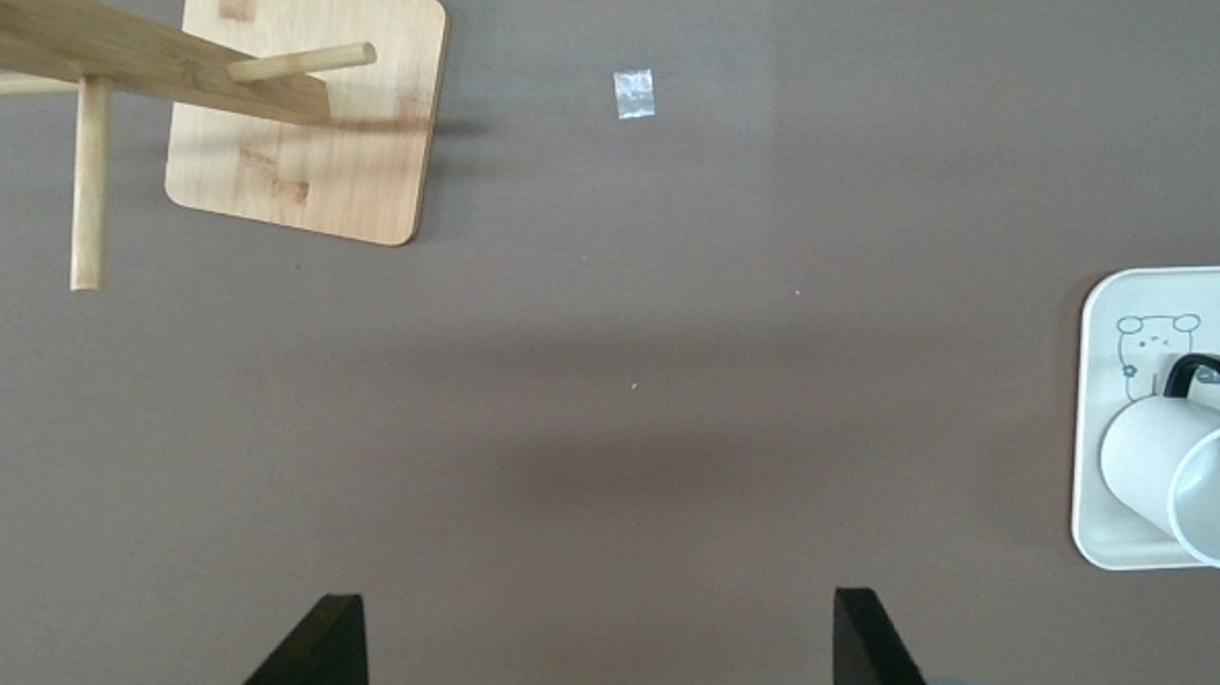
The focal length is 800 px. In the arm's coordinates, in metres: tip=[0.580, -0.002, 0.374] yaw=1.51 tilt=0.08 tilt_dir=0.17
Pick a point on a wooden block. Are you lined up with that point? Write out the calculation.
Wooden block: pixel (345, 177)
Where the gripper would land: (629, 309)
Offset right in the image ~ -0.181 m
Offset up in the image ~ 0.091 m
Image right, in the arm's axes = (cos(yaw), sin(yaw)) = (cos(1.51), sin(1.51)) = (0.061, 0.998)
Image up, in the arm's axes = (-sin(yaw), cos(yaw)) = (-0.998, 0.061)
Move = offset right * image right + offset up * image up = -0.181 * (0.061, 0.998) + 0.091 * (-0.998, 0.061) = (-0.102, -0.175) m
Goal = tip + move = (0.580, -0.002) + (-0.102, -0.175) = (0.478, -0.177) m
Length of the move = sqrt((-0.102)**2 + (-0.175)**2) = 0.203 m
Lined up (within 0.02 m)? 0.203 >= 0.02, so no
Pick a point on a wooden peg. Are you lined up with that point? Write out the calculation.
Wooden peg: pixel (353, 54)
Where the gripper would land: (629, 309)
Offset right in the image ~ -0.117 m
Offset up in the image ~ 0.144 m
Image right, in the arm's axes = (cos(yaw), sin(yaw)) = (cos(1.51), sin(1.51)) = (0.061, 0.998)
Image up, in the arm's axes = (-sin(yaw), cos(yaw)) = (-0.998, 0.061)
Move = offset right * image right + offset up * image up = -0.117 * (0.061, 0.998) + 0.144 * (-0.998, 0.061) = (-0.151, -0.108) m
Goal = tip + move = (0.580, -0.002) + (-0.151, -0.108) = (0.429, -0.110) m
Length of the move = sqrt((-0.151)**2 + (-0.108)**2) = 0.186 m
Lined up (within 0.02 m)? 0.186 >= 0.02, so no
